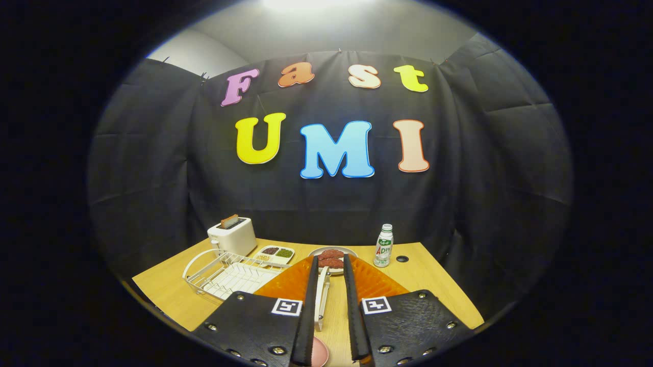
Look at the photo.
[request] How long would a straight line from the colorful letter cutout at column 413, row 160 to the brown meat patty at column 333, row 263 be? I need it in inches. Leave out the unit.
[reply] 24.1
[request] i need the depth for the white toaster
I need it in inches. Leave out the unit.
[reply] 22.2
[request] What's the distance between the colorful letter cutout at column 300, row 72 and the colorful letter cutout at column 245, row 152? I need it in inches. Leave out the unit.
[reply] 24.1
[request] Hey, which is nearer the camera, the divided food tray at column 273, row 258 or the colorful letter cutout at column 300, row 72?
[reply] divided food tray
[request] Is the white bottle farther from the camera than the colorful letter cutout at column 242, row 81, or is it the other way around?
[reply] colorful letter cutout
